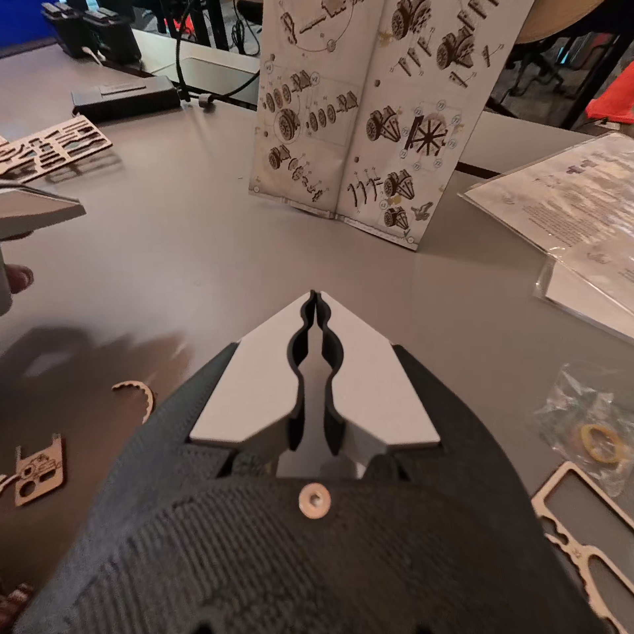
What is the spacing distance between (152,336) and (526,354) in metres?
0.265

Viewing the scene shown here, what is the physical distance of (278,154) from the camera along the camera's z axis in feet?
0.791

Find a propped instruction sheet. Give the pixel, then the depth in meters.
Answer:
(360, 113), 0.212 meters

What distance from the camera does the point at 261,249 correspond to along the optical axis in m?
0.238

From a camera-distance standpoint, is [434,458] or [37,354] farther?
[37,354]

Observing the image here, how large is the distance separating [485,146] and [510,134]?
0.173ft

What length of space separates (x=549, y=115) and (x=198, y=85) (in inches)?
108.36

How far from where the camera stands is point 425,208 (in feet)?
0.723

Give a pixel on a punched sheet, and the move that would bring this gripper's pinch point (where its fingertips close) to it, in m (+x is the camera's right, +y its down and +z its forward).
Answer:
[54, 147], offset (-0.296, -0.177, 0.148)

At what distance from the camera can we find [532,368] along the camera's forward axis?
181 millimetres

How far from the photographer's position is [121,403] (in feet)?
0.546

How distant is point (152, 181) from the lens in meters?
0.290

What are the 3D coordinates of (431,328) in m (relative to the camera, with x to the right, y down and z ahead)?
(0.085, 0.008, 0.197)

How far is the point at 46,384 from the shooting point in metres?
0.172

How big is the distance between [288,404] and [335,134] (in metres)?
0.231

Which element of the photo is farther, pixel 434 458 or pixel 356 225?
pixel 356 225

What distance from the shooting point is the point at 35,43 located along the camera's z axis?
522mm

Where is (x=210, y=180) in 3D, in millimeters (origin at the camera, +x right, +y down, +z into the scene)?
(-117, -150, 293)

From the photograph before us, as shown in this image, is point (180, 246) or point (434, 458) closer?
point (434, 458)
